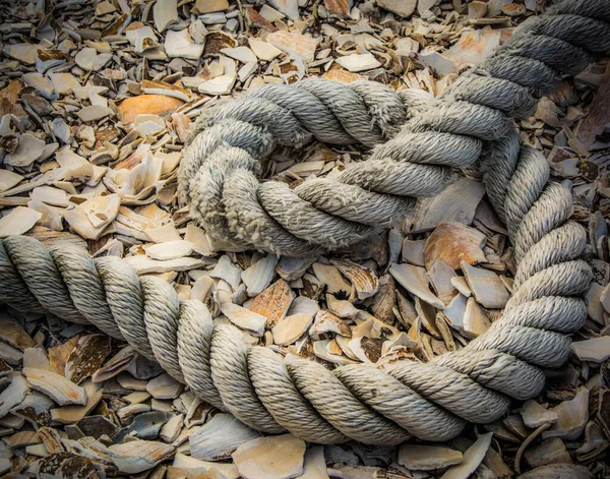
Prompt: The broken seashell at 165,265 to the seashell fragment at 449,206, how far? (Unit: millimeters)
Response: Approx. 146 millimeters

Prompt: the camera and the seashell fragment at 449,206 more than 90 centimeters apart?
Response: No

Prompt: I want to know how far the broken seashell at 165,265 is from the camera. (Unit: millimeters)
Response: Approx. 438 millimeters

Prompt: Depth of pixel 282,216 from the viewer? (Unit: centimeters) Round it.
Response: Approx. 43 centimeters

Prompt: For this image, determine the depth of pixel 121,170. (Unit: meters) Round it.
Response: Approx. 0.48 meters

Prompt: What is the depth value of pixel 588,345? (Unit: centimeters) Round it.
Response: Approx. 40 centimeters

